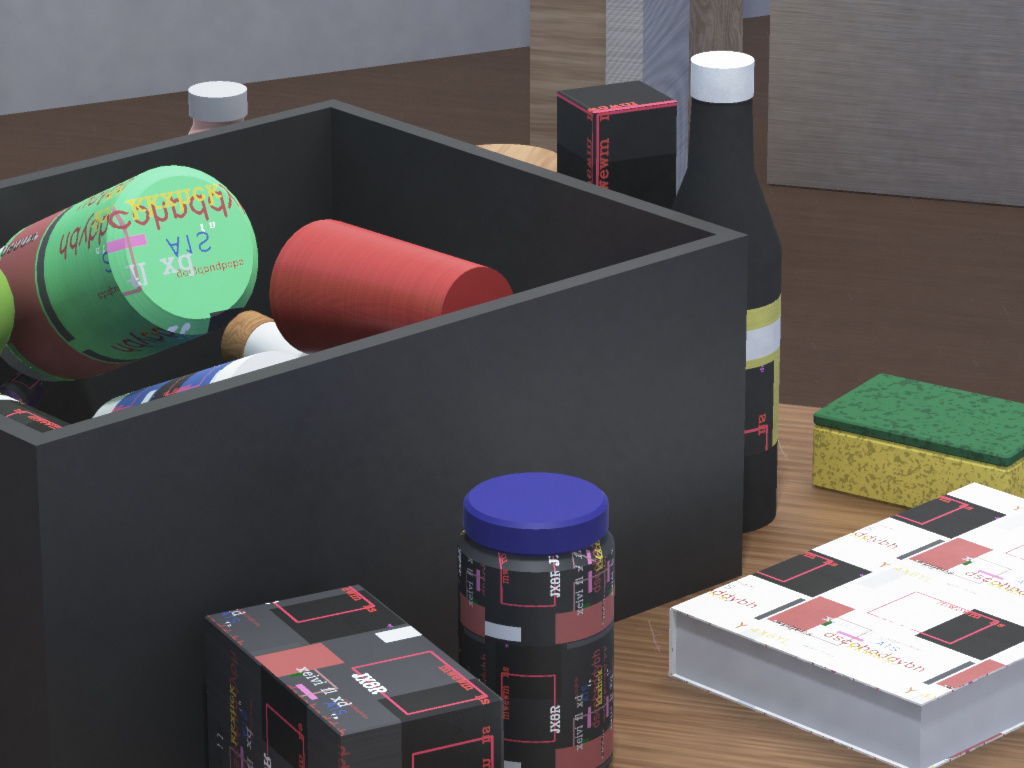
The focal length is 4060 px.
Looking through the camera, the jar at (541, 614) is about 1.67m away.
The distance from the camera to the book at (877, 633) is 1.78m.
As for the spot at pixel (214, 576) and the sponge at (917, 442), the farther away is the sponge at (917, 442).
